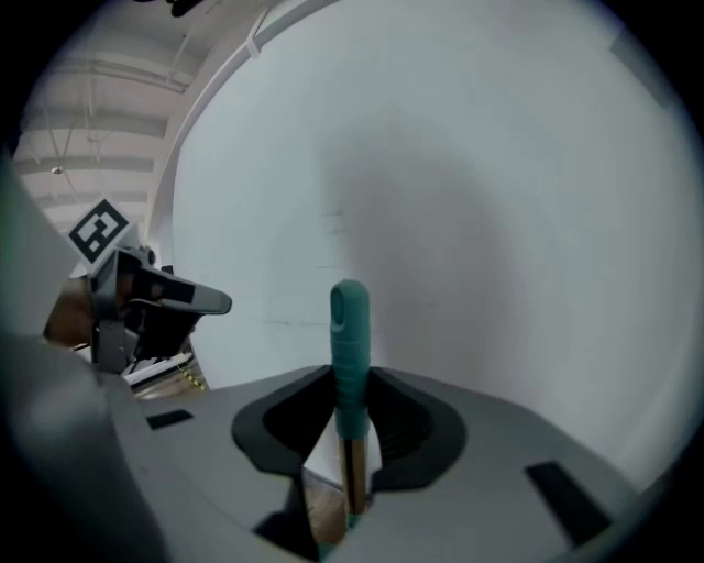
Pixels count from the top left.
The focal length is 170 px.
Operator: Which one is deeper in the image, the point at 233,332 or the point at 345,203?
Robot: The point at 233,332 is further away.
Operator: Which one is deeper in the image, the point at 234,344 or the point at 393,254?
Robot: The point at 234,344 is further away.
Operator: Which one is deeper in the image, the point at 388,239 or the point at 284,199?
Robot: The point at 284,199 is further away.
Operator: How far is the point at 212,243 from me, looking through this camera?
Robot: Close to 47.6 cm.
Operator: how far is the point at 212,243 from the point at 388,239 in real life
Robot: Approximately 60.2 cm.
